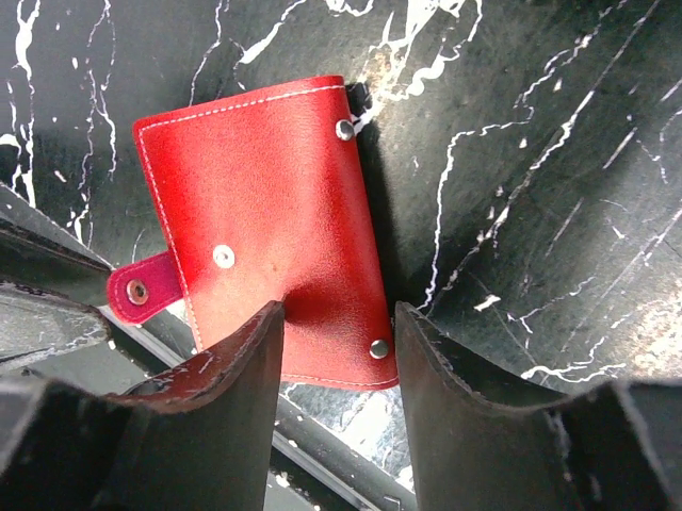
[request] Which side of the metal snap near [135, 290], right or left in the camera view, faces away from the red wallet?
[reply] Left
[request] If someone said the red wallet is to the right of the metal snap in this photo, would they be right?
[reply] Yes
[request] If rows were numbered upward starting from the bottom edge, which of the metal snap or the red wallet would be in a lower-numbered row?
[reply] The metal snap
